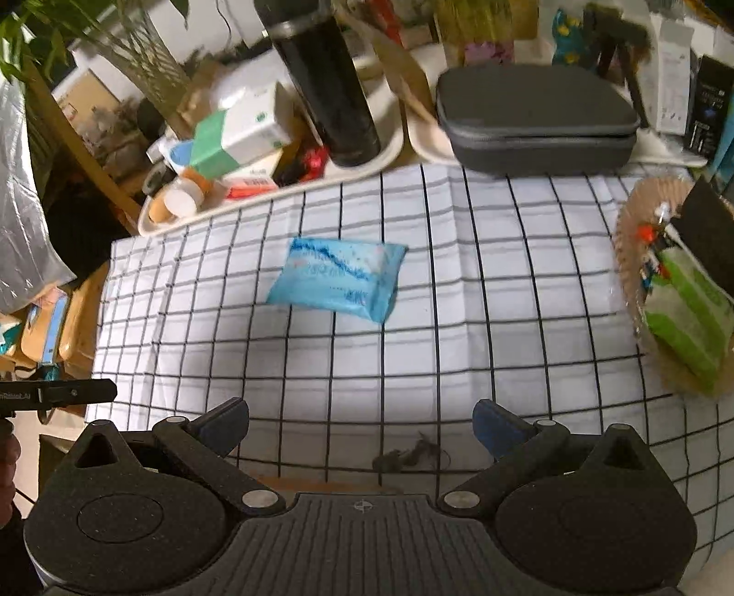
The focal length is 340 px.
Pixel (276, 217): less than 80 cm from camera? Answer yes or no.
yes
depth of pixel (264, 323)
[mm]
340 mm
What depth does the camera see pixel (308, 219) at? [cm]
37.2 cm
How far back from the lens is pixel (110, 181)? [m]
0.607 m
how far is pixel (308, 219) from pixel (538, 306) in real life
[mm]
256 mm
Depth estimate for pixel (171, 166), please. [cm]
45.5 cm
